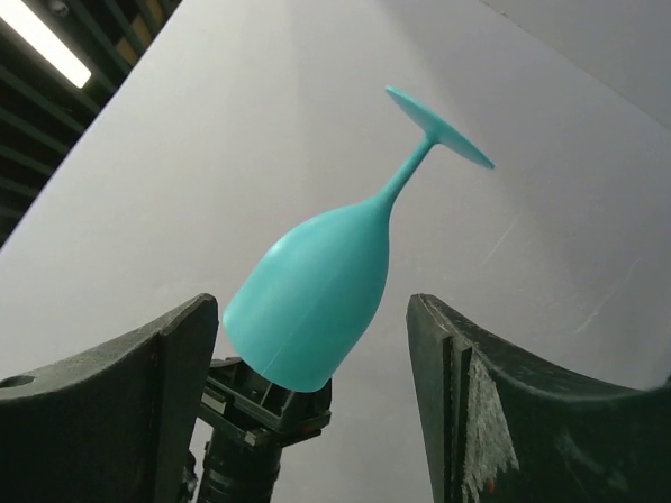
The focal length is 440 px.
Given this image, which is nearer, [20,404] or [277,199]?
[20,404]

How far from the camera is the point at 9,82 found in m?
1.90

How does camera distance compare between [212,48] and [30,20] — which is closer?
[212,48]

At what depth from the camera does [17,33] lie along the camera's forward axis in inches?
71.27

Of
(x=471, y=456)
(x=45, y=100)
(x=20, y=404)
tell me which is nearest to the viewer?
(x=20, y=404)

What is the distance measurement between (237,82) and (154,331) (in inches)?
25.23

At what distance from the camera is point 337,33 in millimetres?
685

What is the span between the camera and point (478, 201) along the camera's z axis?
69.0 cm

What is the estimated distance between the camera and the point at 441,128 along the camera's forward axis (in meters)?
0.23

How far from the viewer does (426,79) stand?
0.69 meters

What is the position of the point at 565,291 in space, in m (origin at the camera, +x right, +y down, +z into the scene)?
(0.364, 0.063, 0.694)

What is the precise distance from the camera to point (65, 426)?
0.06m

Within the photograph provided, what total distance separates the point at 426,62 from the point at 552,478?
2.368ft

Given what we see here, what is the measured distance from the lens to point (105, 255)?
2.122 ft

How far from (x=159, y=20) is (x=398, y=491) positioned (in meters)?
2.91

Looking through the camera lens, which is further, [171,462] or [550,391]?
[171,462]

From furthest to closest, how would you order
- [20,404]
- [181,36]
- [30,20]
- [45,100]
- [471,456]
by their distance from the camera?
1. [45,100]
2. [30,20]
3. [181,36]
4. [471,456]
5. [20,404]

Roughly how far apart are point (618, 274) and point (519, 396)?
2.510 ft

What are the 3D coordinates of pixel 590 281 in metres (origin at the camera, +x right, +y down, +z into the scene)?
(0.406, 0.047, 0.697)

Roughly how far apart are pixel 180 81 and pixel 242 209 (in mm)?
216

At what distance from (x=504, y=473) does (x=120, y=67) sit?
3053mm

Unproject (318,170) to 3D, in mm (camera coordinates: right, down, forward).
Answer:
(-26, -124, 675)

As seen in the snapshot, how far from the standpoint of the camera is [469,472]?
0.291 feet
